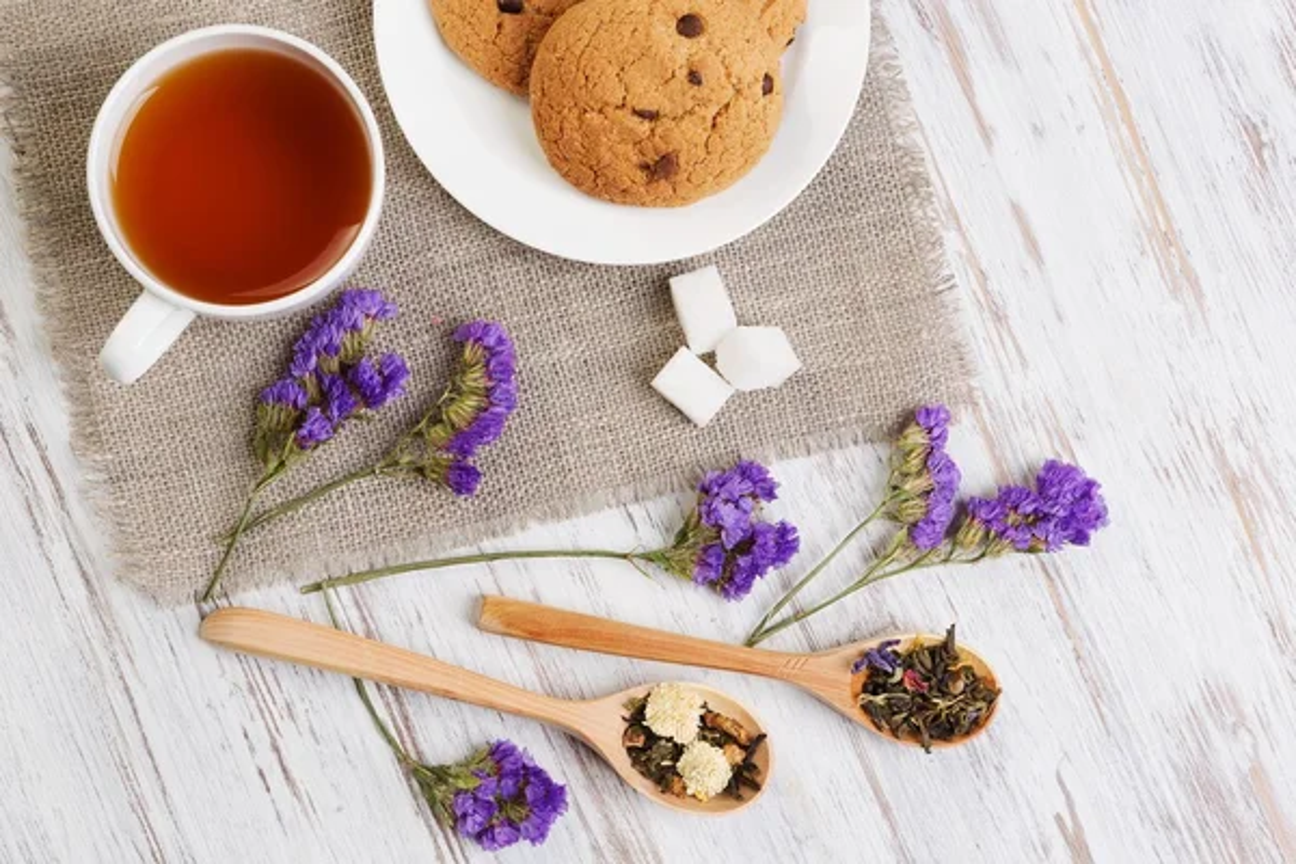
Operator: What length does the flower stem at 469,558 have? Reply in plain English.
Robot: About 109 mm, I think.
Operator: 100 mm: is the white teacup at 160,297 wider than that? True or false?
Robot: false
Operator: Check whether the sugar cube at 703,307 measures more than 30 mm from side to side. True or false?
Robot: false
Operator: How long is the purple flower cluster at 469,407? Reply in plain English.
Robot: Looks like 51 mm.
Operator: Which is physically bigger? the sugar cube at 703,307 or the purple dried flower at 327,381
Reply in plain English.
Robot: I think the purple dried flower.
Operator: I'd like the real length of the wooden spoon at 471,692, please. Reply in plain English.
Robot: It comes to about 178 mm.
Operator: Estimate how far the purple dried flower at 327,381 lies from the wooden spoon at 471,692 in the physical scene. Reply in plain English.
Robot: Roughly 105 mm.
